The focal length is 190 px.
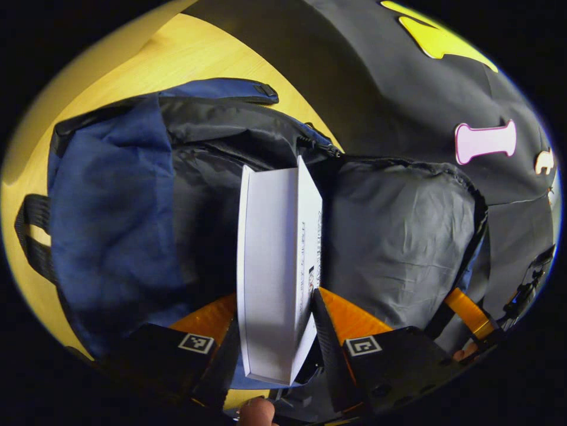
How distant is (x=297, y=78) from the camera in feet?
1.047

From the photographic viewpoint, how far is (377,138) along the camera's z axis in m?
0.456

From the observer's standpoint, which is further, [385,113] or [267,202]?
[385,113]

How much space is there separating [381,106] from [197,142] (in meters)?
0.423

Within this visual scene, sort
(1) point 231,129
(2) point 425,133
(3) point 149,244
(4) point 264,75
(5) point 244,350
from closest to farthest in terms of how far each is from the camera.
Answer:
(5) point 244,350 → (3) point 149,244 → (1) point 231,129 → (4) point 264,75 → (2) point 425,133

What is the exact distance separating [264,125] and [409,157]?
54.4 cm

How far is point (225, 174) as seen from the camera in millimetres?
158

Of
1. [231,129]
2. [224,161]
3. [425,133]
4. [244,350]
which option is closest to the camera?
[244,350]

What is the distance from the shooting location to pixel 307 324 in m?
0.110

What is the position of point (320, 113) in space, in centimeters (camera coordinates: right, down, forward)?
(9.6, -29.9, 42.8)

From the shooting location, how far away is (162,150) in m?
0.107

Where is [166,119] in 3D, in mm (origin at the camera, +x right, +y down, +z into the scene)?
(-87, -78, 101)

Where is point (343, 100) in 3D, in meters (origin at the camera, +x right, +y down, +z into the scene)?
(0.141, -0.306, 0.358)

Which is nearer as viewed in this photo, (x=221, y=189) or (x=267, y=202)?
(x=267, y=202)

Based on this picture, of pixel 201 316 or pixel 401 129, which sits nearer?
pixel 201 316

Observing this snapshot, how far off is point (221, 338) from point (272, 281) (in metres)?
0.043

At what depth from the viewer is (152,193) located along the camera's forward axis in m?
0.108

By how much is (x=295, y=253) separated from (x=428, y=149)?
0.572m

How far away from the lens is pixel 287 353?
0.081 m

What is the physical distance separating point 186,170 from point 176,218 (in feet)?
0.140

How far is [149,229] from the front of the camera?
0.107 metres

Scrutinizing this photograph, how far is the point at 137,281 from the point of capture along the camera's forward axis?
9.3 centimetres

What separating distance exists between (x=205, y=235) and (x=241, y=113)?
117 mm
